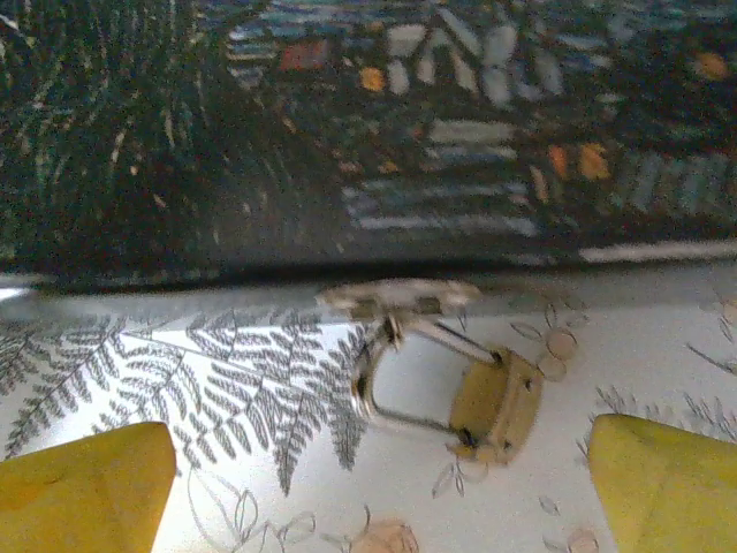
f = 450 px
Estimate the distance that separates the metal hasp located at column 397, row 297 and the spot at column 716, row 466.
Approximately 5.7 cm

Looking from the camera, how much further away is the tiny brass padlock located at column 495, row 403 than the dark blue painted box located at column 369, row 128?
Approximately 5.5 cm

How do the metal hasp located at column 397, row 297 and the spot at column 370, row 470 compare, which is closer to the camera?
The metal hasp located at column 397, row 297

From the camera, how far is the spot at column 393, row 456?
Approximately 13.3 cm

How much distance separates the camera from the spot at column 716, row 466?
Approximately 6.9 cm

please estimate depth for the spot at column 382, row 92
Approximately 6.1 cm

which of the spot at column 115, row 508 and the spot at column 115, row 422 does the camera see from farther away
The spot at column 115, row 422

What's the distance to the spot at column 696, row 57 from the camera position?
Approximately 6.3 cm

